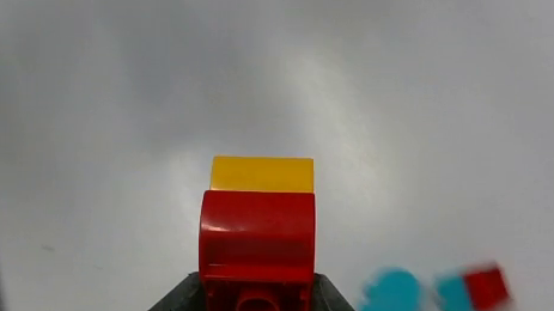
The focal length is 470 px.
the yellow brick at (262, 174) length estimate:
0.031 meters.
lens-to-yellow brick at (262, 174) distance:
0.143 meters.
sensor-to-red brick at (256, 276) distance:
0.130 meters.
